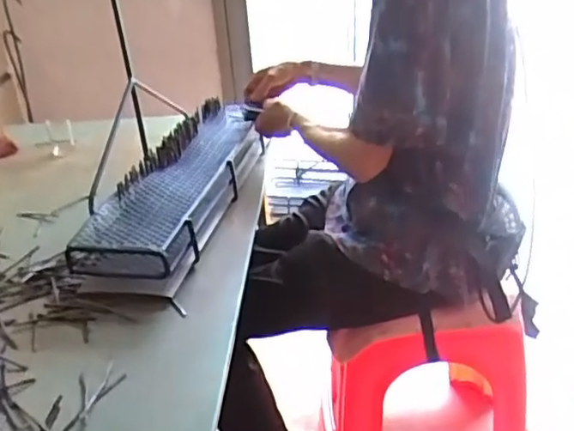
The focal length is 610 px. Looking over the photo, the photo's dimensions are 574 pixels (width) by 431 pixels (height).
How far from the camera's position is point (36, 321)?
0.833 metres

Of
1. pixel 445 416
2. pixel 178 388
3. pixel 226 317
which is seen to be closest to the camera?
pixel 178 388

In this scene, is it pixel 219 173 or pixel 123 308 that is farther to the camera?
pixel 219 173

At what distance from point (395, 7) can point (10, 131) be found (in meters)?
1.119

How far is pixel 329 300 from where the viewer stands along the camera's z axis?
0.970 m

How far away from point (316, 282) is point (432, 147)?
10.97 inches

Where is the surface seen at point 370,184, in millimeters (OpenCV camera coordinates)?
(130, -49, 955)

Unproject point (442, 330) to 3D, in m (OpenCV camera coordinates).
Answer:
(0.254, 0.187, 1.002)

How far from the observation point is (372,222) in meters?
0.954

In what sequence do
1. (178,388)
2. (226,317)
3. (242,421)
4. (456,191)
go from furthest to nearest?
(242,421) → (456,191) → (226,317) → (178,388)

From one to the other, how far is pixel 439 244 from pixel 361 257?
12.3cm

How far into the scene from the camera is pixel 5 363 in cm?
75.2

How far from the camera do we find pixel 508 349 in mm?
1072

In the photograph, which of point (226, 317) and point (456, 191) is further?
point (456, 191)

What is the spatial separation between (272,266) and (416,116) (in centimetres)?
35.5

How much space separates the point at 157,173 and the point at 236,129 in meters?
0.253

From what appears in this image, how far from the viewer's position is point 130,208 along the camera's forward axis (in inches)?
37.13

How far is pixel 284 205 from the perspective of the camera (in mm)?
2558

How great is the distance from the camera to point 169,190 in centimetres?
99.4

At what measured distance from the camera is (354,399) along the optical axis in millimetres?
1080

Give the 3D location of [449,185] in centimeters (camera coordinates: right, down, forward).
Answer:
(24.2, -4.5, 91.5)

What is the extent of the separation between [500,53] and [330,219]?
0.421 metres

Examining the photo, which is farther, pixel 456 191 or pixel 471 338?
pixel 471 338
